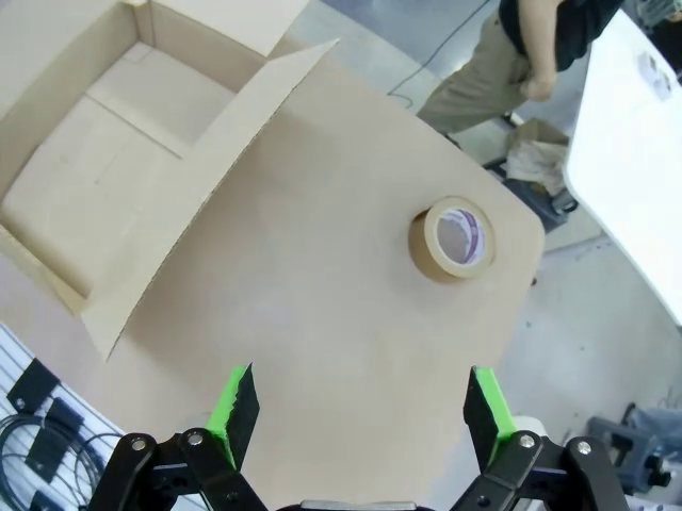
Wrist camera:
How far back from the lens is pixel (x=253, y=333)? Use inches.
17.8 in
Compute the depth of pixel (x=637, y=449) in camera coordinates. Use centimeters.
139.9 cm
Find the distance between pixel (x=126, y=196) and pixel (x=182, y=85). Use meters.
0.182 m
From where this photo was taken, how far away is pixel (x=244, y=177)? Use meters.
0.483 m
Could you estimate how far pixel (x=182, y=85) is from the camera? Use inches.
18.9 in
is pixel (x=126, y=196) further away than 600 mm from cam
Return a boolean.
false
